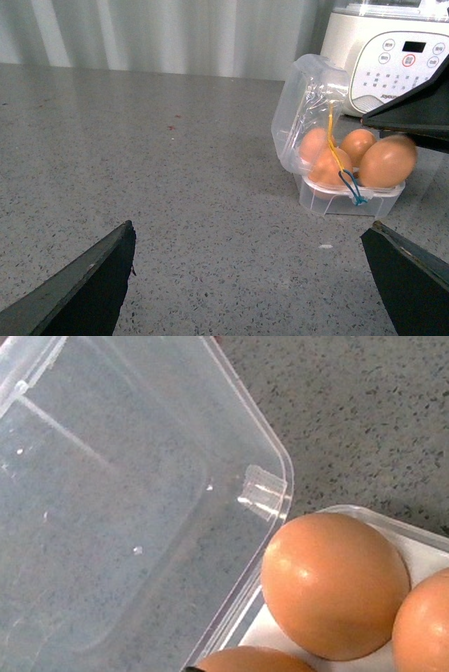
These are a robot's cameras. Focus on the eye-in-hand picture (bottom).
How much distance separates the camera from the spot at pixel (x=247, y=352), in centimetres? approximately 30.3 centimetres
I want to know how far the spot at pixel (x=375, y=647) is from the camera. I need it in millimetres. approximately 141 millimetres
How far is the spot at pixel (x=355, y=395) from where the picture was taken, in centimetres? approximately 24.2 centimetres
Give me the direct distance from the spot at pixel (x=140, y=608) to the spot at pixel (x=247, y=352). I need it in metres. approximately 0.157 metres
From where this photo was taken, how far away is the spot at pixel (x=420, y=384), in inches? approximately 8.9 inches
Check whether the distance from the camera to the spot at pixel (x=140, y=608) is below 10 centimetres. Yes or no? no
